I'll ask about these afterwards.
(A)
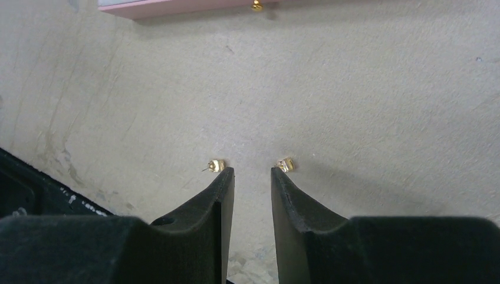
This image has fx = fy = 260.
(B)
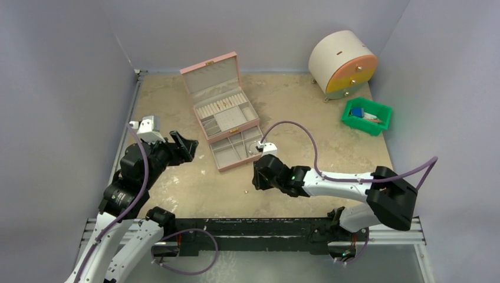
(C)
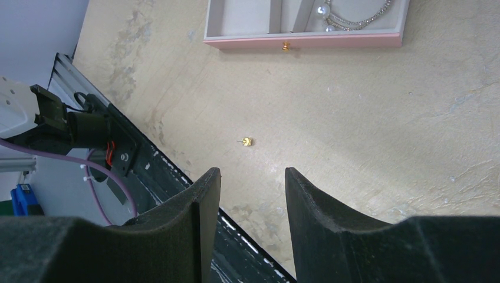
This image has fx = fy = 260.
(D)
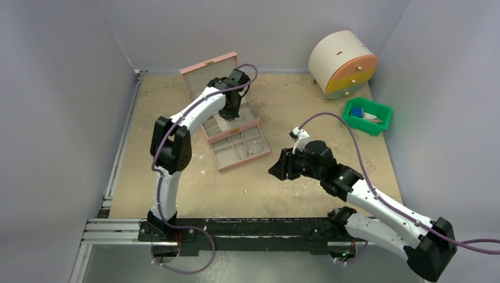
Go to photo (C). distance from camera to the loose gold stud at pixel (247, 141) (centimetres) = 31.7
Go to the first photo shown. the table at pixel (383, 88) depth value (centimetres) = 15.8
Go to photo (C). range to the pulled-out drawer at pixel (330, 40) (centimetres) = 24.2
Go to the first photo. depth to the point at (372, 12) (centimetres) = 15.2
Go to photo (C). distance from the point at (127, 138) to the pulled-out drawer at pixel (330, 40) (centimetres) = 35.9
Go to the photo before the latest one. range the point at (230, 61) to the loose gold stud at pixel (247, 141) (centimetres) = 10.9
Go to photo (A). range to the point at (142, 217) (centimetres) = 24.2
